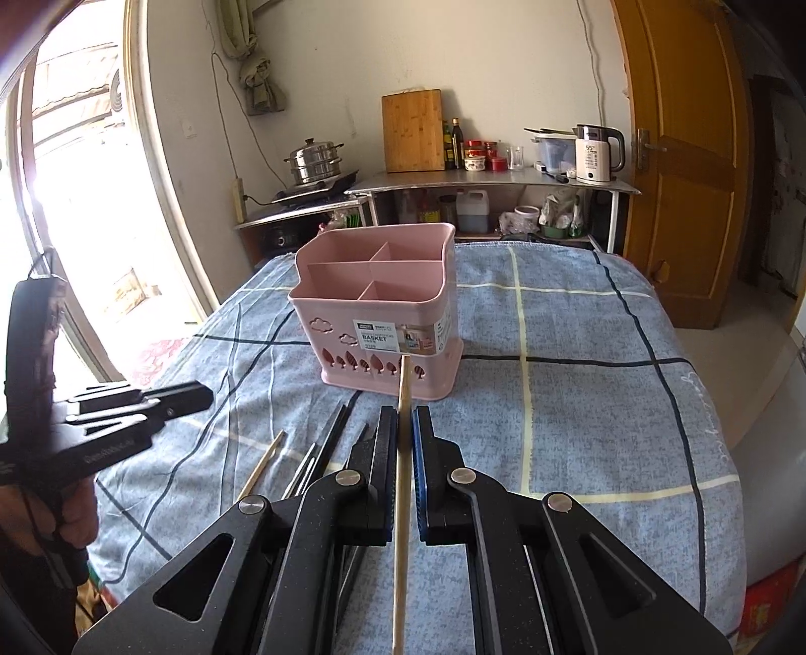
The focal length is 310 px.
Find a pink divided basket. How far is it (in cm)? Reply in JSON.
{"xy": [401, 267], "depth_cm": 27.0}
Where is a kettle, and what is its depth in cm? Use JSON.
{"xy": [594, 169], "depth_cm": 85.8}
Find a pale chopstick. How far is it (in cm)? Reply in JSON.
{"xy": [272, 446], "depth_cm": 27.2}
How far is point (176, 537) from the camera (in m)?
0.19
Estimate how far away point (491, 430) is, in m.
0.25
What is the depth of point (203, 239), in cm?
118.6
